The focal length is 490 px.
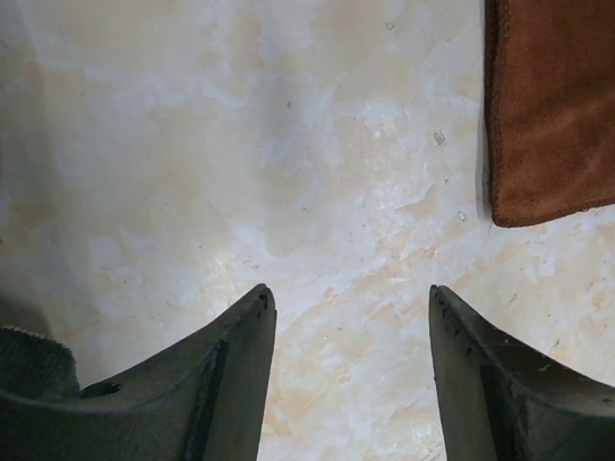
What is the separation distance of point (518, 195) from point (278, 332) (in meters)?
0.156

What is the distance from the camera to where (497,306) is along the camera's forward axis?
0.957 feet

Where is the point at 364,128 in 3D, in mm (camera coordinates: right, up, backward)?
(29, 51, -246)

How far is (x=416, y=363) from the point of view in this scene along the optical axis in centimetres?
28.5

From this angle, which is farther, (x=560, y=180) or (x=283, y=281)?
(x=560, y=180)

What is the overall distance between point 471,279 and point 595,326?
112mm

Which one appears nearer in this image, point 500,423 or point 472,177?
point 500,423

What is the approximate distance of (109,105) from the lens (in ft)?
0.710

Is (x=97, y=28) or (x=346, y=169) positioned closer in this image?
(x=97, y=28)

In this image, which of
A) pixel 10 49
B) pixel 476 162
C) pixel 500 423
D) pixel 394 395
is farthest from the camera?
pixel 394 395

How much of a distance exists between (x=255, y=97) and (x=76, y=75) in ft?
0.243

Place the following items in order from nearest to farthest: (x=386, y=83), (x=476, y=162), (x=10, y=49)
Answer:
(x=10, y=49), (x=386, y=83), (x=476, y=162)

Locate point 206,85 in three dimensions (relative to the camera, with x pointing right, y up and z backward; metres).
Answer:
(-0.044, 0.065, -0.224)

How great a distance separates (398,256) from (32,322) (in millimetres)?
179

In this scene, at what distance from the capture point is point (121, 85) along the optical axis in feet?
0.708

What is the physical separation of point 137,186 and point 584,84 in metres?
0.246

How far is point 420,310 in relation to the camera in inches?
10.95

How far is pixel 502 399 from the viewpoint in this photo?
2.95 inches

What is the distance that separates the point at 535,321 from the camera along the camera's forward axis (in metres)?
0.302

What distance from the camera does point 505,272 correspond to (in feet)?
0.941

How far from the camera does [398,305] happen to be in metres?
0.273

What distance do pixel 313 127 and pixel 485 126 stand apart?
9.8 centimetres

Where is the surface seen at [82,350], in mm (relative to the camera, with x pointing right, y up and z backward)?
(-105, -56, -237)
